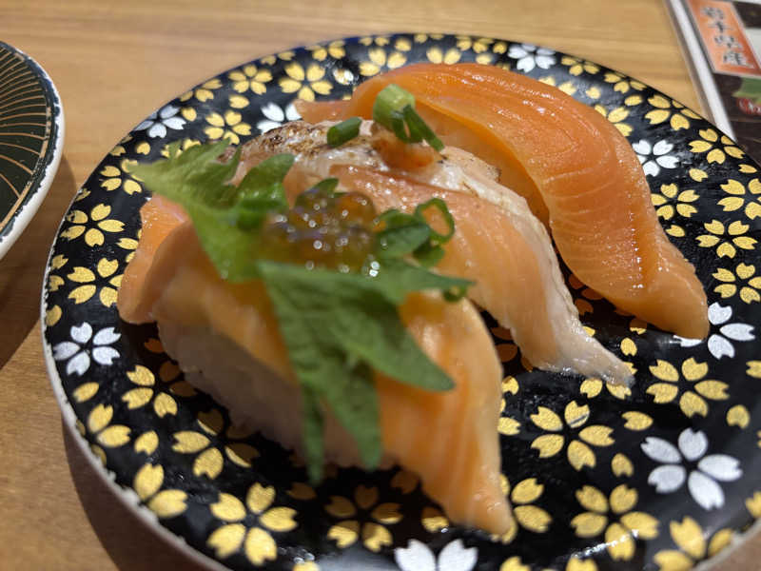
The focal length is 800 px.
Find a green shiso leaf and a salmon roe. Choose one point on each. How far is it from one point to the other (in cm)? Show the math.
Green shiso leaf: pixel (316, 298), depth: about 12.0 cm
Salmon roe: pixel (322, 231), depth: about 12.6 cm
Difference in the image plane: about 1.0 cm
Depth difference = 12.6 - 12.0 = 0.6 cm
Straight-line distance = sqrt(difference in the image plane^2 + depth difference^2) = sqrt(1.0^2 + 0.6^2) = 1.2 cm
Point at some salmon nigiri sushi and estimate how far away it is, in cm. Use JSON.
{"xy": [556, 178], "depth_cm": 17.0}
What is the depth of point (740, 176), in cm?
18.5
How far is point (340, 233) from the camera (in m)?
0.126
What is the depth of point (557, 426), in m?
0.149
